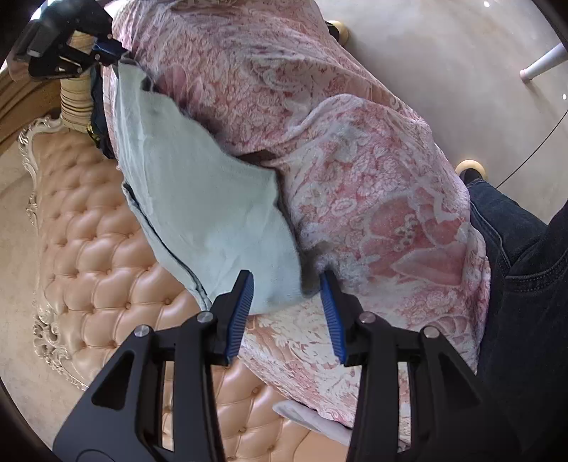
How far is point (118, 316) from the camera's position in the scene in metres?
0.498

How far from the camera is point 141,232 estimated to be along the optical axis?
636mm

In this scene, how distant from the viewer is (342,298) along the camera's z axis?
0.298 ft

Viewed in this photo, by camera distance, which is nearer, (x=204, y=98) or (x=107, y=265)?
(x=204, y=98)

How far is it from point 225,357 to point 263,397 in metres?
0.769

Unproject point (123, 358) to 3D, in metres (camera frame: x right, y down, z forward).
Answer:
(-0.061, 0.048, 0.054)

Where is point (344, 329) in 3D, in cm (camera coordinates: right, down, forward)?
(2.1, 3.7, 7.2)

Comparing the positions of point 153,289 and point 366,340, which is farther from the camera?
point 153,289

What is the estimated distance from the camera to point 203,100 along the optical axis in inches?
5.42

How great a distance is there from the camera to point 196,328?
7.3cm

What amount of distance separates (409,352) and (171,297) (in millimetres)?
711

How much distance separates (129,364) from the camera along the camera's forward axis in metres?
0.054

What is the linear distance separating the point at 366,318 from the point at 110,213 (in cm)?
84.8

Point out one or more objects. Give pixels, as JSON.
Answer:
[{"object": "pale blue garment", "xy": [199, 210]}, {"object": "pink-and-white patterned blanket", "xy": [355, 170]}, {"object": "tufted peach leather sofa", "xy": [92, 227]}, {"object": "pale polished floor", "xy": [443, 53]}, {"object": "white furniture leg", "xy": [543, 60]}]

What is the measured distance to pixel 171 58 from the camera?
0.133 m

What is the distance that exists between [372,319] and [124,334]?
2.437ft

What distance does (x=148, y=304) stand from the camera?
21.97 inches
